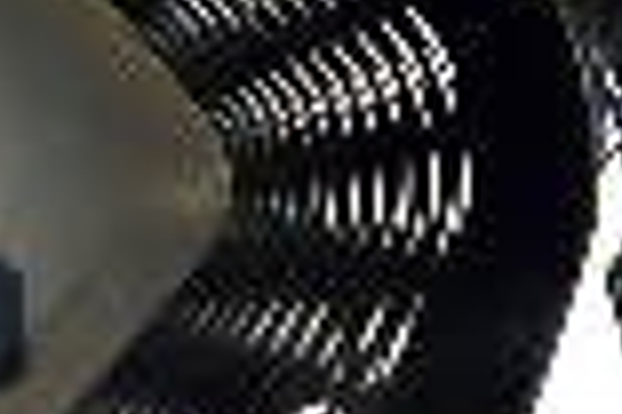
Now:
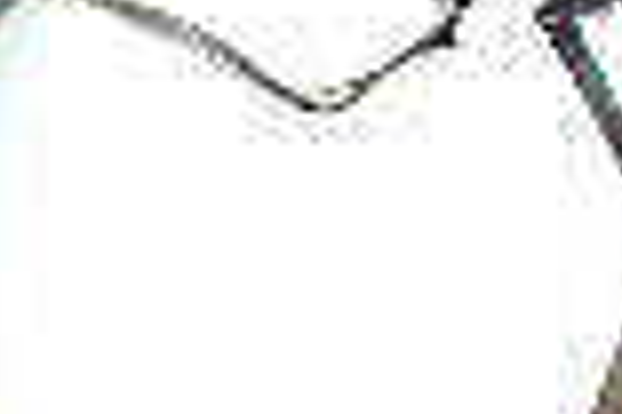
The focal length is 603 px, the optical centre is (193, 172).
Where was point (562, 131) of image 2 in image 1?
[608, 378]
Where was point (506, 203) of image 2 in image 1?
out of view
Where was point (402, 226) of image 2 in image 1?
out of view
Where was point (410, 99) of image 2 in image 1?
hidden
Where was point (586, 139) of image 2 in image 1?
out of view
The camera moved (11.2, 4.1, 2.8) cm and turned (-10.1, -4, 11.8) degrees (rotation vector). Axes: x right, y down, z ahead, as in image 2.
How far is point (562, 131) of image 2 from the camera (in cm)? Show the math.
Match in image 1: (608, 378)
Lens distortion: too large to triangulate
Depth ≈ 31.3 cm
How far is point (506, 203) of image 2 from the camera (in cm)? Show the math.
Match in image 1: out of view, so can't triangulate
Depth ≈ 28.8 cm
